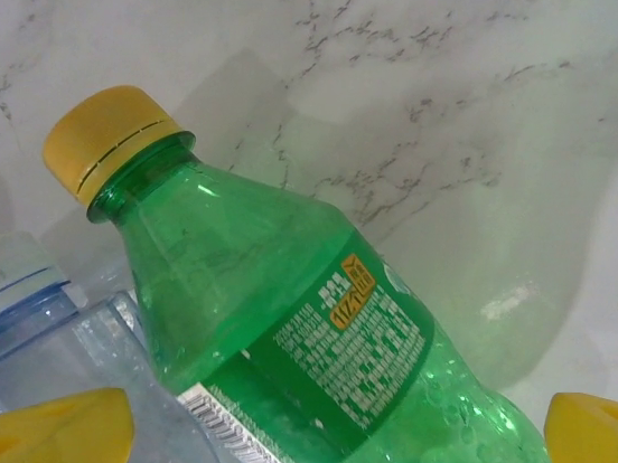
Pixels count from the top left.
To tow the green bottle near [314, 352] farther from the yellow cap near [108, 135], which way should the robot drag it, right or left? Right.
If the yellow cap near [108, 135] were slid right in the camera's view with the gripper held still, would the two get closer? Yes.
